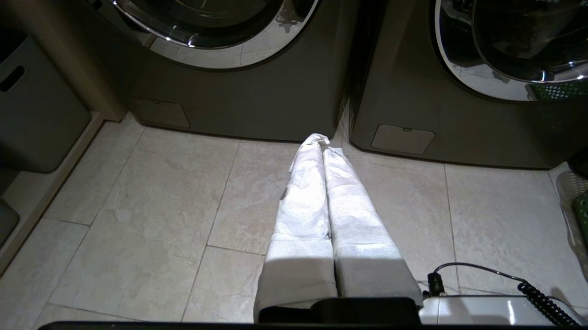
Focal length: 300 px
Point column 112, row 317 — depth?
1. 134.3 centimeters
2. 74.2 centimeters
2.
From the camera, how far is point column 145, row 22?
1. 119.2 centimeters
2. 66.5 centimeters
2.
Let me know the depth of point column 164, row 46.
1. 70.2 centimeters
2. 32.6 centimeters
1.
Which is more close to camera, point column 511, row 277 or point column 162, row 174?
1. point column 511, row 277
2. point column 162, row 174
1.
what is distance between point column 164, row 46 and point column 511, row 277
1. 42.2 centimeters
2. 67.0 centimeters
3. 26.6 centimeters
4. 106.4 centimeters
4.
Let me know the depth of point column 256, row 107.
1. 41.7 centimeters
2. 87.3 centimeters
2.
